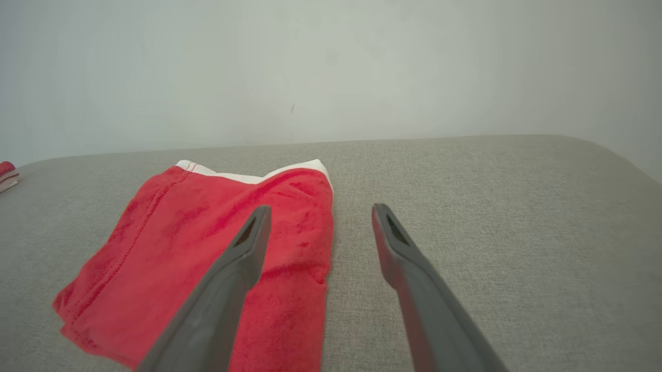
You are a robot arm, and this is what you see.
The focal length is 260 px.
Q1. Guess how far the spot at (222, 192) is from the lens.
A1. 209 mm.

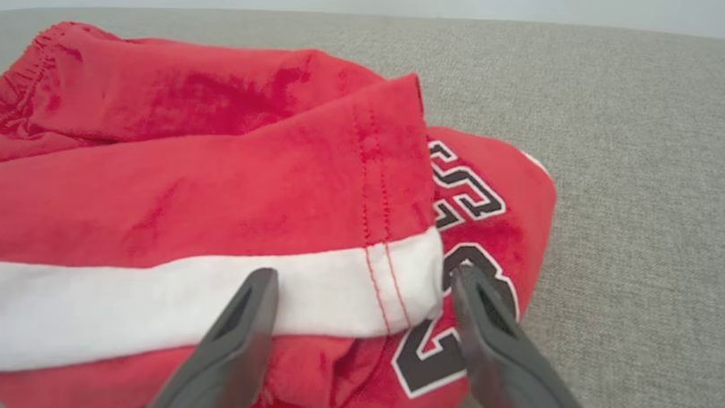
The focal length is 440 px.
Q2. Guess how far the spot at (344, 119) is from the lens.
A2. 130 mm.

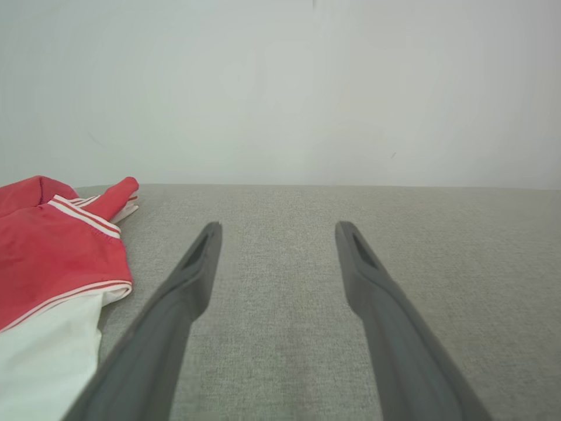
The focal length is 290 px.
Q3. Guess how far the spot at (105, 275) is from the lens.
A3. 216 mm.

